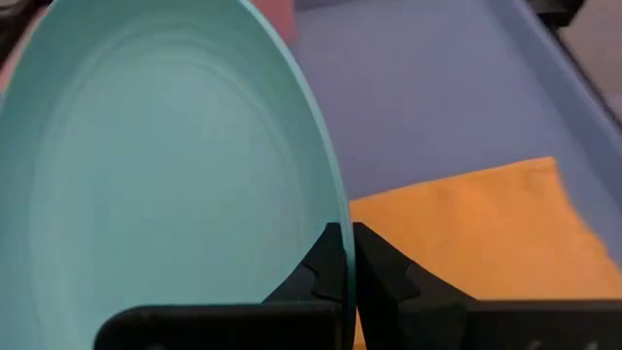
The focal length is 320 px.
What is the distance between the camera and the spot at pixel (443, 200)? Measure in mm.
275
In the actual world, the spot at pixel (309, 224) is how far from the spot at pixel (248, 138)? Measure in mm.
40
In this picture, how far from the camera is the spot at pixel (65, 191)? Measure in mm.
149
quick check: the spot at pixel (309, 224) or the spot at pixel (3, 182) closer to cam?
spot at pixel (309, 224)
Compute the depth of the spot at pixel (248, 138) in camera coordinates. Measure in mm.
120
